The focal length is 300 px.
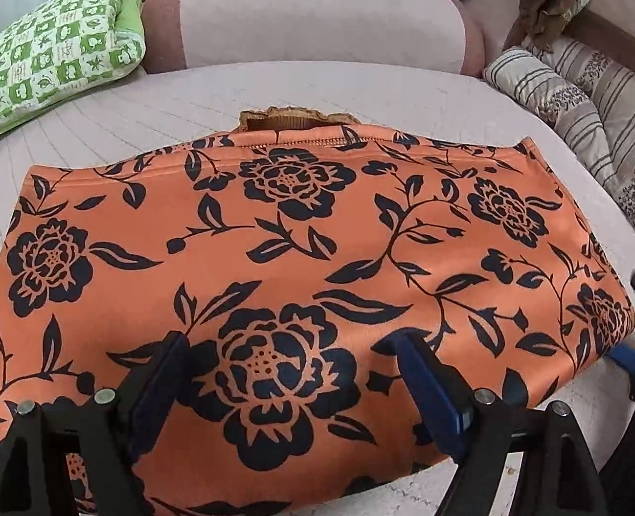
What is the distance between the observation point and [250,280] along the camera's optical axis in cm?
14.3

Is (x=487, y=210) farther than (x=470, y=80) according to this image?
No

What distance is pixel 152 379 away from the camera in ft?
0.251

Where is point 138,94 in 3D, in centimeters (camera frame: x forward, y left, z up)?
(33.9, 26.0, 24.5)

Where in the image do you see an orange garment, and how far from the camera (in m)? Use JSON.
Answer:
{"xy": [292, 251], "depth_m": 0.157}

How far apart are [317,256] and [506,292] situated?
0.108 meters

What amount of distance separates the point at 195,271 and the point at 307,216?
0.071 m

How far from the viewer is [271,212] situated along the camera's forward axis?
0.570ft

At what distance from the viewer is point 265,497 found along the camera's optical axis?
81 millimetres

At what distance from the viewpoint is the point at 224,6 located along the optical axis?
38.4 cm

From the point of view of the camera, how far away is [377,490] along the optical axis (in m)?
0.107

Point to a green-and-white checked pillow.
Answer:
(32, 69)

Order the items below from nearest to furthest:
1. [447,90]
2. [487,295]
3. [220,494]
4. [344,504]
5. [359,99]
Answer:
[220,494] → [344,504] → [487,295] → [359,99] → [447,90]

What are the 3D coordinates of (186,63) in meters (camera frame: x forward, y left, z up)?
(0.431, 0.234, 0.362)

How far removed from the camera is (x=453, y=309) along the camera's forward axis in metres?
0.133

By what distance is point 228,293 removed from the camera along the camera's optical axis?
13.6 centimetres

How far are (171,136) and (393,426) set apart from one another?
304 millimetres

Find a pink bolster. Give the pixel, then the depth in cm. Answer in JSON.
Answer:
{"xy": [306, 20], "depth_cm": 43.4}

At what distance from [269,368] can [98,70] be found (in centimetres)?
49.6
